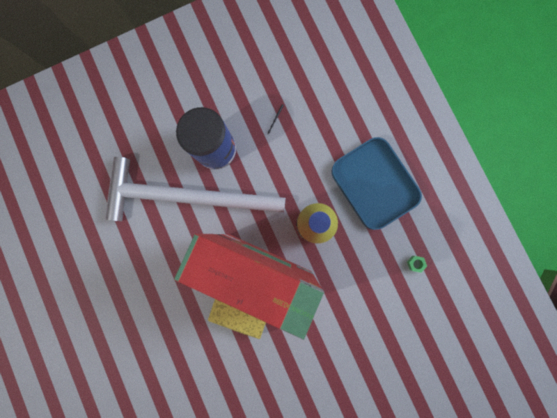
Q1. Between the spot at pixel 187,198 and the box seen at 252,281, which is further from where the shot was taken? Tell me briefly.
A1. That would be the spot at pixel 187,198.

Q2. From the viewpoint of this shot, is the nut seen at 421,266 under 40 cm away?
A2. No

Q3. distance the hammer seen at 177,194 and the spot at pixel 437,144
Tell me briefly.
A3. Roughly 46.3 cm.

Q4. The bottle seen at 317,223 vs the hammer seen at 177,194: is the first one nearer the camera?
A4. Yes

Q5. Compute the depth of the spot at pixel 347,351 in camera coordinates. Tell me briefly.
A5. Close to 56.7 cm.

